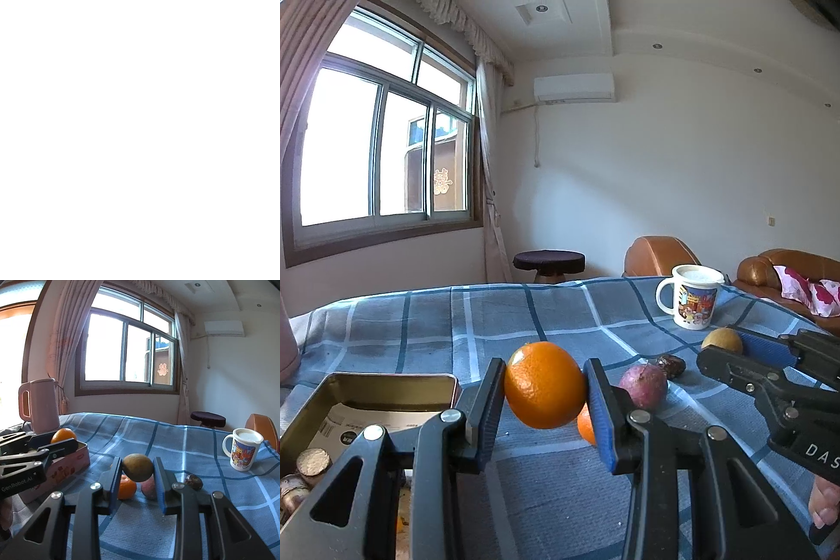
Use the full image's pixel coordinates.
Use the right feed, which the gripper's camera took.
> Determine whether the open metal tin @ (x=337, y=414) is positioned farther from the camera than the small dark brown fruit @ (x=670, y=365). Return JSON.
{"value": false}
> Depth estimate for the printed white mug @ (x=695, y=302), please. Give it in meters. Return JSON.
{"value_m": 0.409}
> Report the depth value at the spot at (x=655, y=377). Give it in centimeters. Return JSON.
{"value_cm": 22.0}
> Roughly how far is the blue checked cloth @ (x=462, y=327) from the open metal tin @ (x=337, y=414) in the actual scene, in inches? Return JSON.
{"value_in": 8.9}
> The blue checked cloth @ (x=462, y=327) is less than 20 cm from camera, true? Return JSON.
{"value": false}
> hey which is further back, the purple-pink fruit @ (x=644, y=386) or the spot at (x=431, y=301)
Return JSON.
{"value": "spot at (x=431, y=301)"}
